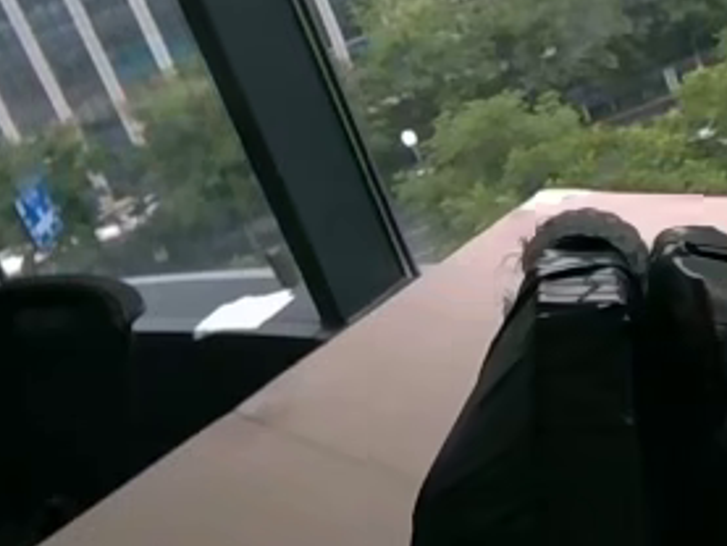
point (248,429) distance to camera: 29.1 inches
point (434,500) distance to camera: 2.6 inches
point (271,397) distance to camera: 29.9 inches
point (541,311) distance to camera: 3.2 inches
